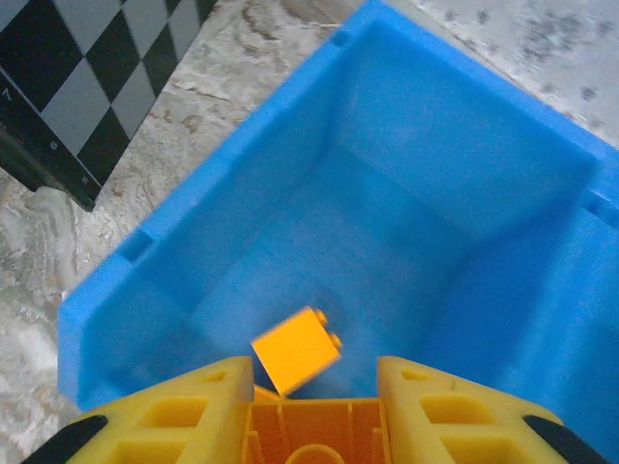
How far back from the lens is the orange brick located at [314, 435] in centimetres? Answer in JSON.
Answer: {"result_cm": 8.6}
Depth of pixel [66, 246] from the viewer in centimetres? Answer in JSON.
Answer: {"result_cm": 24.2}
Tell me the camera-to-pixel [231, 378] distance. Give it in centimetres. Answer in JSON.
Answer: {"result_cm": 7.8}
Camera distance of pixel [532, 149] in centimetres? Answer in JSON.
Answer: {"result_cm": 19.5}
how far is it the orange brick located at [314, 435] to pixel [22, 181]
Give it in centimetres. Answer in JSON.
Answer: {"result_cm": 25.0}
